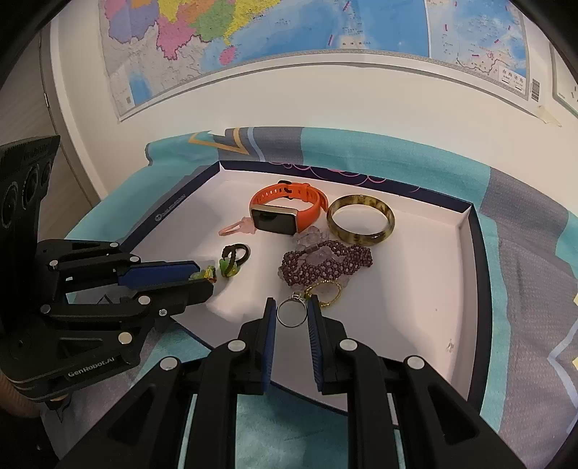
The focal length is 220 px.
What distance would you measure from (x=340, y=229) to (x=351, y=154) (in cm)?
13.6

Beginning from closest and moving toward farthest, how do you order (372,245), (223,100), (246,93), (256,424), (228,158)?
(256,424) < (372,245) < (246,93) < (223,100) < (228,158)

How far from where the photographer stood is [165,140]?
1.327 ft

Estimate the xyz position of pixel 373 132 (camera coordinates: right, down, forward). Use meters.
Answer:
(0.106, -0.149, 0.238)

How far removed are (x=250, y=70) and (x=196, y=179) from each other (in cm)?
18.4

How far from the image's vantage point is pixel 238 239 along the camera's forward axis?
0.20m

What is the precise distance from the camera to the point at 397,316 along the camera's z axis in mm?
130

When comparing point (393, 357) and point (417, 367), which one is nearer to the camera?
point (417, 367)

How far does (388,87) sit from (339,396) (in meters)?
0.30

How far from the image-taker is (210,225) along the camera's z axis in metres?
0.22

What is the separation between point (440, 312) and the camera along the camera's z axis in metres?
0.12

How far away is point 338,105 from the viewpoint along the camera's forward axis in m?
0.23

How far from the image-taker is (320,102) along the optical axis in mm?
242

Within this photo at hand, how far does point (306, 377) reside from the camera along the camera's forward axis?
0.372ft

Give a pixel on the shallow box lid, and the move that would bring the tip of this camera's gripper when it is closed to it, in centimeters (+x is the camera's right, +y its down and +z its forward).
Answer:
(466, 231), offset (15.9, -5.3, 2.5)

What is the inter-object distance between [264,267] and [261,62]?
28.2 centimetres

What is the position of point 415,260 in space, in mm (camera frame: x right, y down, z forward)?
(99, 9, 156)

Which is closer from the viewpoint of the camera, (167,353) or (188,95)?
(167,353)
